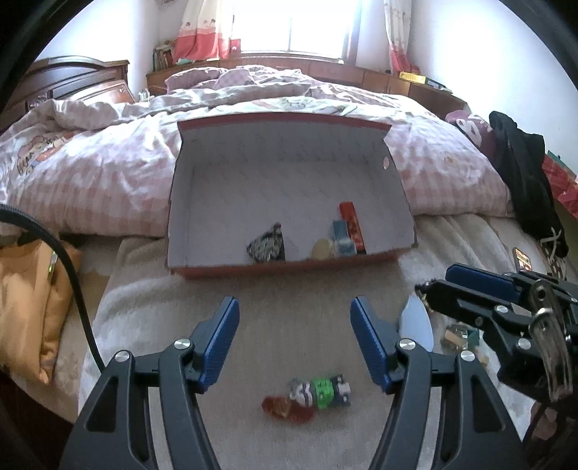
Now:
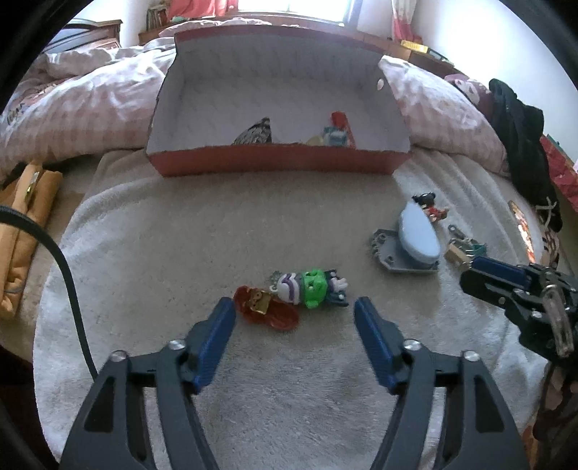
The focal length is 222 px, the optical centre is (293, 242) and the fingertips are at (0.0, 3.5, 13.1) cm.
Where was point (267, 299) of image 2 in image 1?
[287, 404]
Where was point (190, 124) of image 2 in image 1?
[203, 220]
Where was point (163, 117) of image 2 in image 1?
[178, 218]
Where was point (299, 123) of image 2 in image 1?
[309, 219]
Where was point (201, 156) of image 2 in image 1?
[220, 271]
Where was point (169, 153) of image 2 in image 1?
[190, 268]
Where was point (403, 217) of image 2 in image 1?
[403, 318]
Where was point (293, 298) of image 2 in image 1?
[308, 404]
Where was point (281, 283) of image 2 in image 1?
[299, 393]
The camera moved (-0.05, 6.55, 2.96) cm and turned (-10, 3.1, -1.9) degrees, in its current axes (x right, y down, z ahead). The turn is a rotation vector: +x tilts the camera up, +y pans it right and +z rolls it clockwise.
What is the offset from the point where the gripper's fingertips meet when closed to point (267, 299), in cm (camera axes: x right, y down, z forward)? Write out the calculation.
Match in image 1: (287, 404)
Lens distortion: too large to triangulate
Estimated depth ≈ 12.4 cm
Right of the camera = (x - centre x) · depth / focal length = (267 - 293) · 12.4 / 222 = -1.5 cm
Down from the camera = (y - centre y) · depth / focal length = (299 - 242) · 12.4 / 222 = 3.2 cm
Offset = (right, down, depth) - fingertips = (-1.5, 3.2, 12.4) - (0.0, 3.5, 13.1) = (-1.5, -0.3, -0.7) cm
Between the fingers? yes
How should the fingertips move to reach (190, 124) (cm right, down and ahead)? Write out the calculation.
Match in image 1: (203, 220)
Lens distortion: too large to triangulate
Estimated depth ≈ 21.6 cm
Right of the camera ≈ -12.3 cm
Down from the camera ≈ -14.0 cm
Offset = (right, down, depth) - fingertips = (-12.3, -14.0, 21.6) - (0.0, 3.5, 13.1) = (-12.3, -17.5, 8.5) cm
Between the fingers? no
